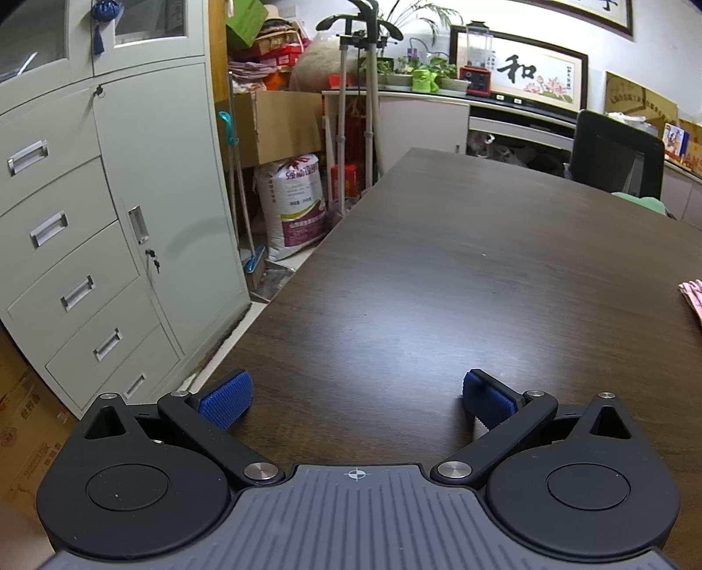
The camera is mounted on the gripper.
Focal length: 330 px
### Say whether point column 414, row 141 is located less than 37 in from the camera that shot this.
No

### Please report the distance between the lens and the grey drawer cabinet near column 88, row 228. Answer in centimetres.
~56.2 cm

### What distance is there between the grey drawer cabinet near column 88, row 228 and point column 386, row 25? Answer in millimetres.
~1321 mm

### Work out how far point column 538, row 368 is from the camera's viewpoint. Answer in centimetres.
~16.2 cm

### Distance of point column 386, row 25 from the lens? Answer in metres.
~1.020 m

